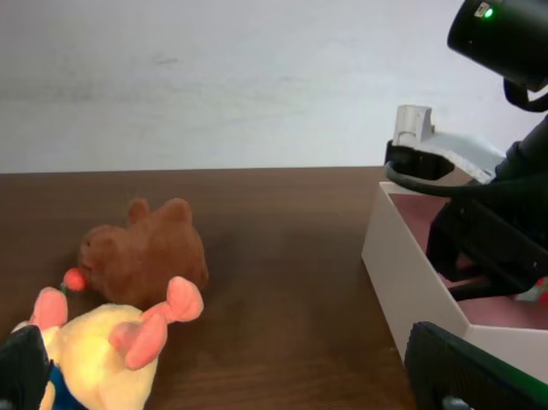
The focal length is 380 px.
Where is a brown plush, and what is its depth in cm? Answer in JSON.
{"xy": [138, 255], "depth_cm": 32.3}
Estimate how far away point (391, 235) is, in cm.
33.3
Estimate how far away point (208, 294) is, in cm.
36.7
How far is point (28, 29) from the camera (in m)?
0.50
